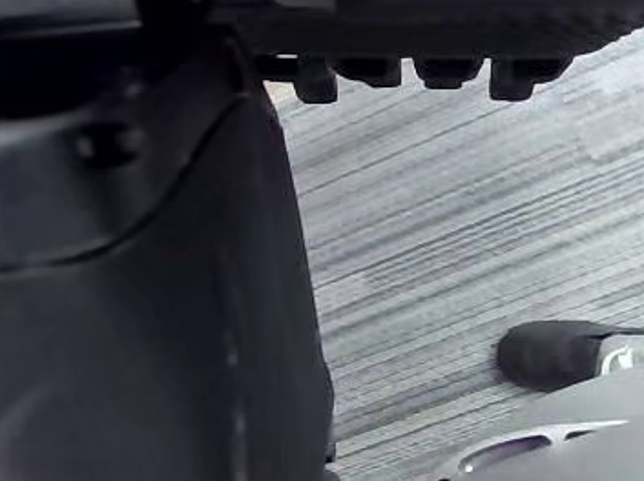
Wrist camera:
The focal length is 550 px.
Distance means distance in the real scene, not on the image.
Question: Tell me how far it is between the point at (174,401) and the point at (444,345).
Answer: About 537 mm.

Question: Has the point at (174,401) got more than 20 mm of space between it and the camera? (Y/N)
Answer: Y.

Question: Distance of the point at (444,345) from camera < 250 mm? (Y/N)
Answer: N.

